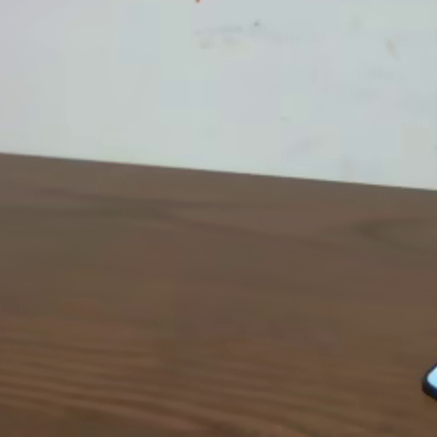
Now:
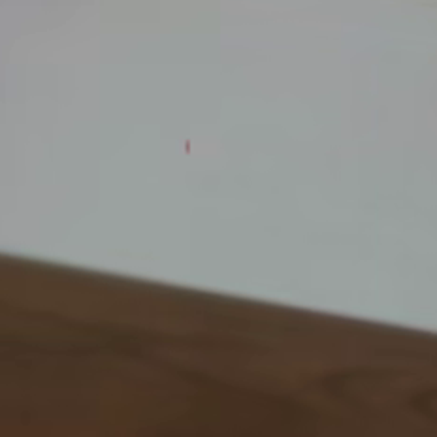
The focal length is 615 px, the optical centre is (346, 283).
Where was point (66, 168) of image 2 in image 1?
[72, 37]
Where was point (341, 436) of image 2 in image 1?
[383, 266]
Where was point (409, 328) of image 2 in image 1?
out of view
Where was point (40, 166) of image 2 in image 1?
[45, 39]
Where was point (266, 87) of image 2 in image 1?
out of view
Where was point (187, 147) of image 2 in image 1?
out of view
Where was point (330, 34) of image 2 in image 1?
out of view
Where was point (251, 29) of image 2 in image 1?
out of view
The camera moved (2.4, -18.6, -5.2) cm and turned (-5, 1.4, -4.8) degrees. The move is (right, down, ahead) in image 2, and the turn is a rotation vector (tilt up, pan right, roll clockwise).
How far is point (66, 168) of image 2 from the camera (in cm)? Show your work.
In image 1: (72, 37)
Lens distortion: small
Corrected for the turn = (72, 37) rotated by (5, -1.4, 4.8) degrees = (67, -55)
Disparity in y = -55 - 168 = -223 px
Pixels from centre = -55 - 283 = -338 px
Depth = (focal length * move down - pixels from centre * move ahead) / disparity = (615 * (-18.6) - (-338) * (-5.2)) / (-223) = (-11439 - 1757.6) / (-223) = -13196.6 / (-223) = 59.2 cm
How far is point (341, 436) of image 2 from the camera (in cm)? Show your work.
In image 1: (383, 266)
Lens distortion: small
Corrected for the turn = (383, 266) rotated by (5, -1.4, 4.8) degrees = (372, 215)
Disparity in y = 215 - 436 = -221 px
Pixels from centre = 215 - 283 = -68 px
Depth = (focal length * move down - pixels from centre * move ahead) / disparity = (615 * (-18.6) - (-68) * (-5.2)) / (-221) = (-11439 - 353.6) / (-221) = -11792.6 / (-221) = 53.4 cm
